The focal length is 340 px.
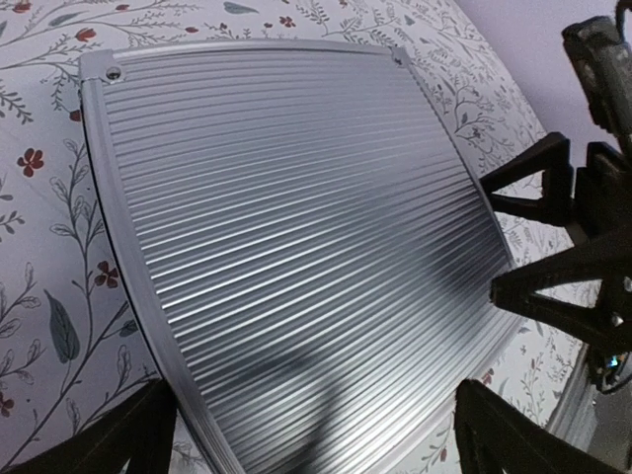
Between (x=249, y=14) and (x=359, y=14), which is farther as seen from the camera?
(x=359, y=14)

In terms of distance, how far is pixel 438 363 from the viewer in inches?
5.28

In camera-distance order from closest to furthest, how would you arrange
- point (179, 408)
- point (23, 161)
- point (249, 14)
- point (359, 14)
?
point (179, 408), point (23, 161), point (249, 14), point (359, 14)

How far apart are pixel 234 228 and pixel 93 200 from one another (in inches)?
3.71

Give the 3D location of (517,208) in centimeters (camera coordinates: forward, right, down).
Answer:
(20.5, 14.3, -1.7)

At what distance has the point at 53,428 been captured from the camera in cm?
10.4

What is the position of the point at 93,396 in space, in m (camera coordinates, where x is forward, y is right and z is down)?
(0.120, -0.101, 0.075)

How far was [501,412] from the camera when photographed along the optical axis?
68mm

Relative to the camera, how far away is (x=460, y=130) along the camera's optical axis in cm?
33.4

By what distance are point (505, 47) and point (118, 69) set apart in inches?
27.87

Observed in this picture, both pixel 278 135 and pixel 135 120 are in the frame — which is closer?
pixel 135 120

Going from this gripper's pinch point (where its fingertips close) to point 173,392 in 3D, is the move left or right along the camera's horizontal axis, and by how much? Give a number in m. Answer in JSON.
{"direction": "left", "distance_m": 0.042}

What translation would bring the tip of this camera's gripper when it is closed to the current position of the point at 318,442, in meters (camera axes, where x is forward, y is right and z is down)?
(0.006, 0.001, 0.020)

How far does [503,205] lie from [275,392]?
19.2 centimetres

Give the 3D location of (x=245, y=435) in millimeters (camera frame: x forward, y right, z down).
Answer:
(91, -21, 63)

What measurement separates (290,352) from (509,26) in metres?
0.738

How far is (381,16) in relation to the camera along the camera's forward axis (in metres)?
0.351

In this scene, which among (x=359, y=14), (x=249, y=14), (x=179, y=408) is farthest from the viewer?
(x=359, y=14)

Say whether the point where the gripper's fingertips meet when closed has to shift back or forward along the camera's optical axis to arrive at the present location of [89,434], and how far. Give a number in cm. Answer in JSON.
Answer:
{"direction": "back", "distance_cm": 3.6}

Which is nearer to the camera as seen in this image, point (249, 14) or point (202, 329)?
point (202, 329)

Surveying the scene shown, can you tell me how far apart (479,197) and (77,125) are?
24.6cm

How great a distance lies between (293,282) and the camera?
4.60 inches

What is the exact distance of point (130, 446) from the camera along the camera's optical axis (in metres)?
0.066

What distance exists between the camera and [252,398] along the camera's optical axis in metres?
0.096

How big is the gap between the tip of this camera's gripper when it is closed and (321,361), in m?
0.019

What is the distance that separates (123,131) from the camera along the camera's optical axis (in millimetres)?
105

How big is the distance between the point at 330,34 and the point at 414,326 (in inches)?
10.87
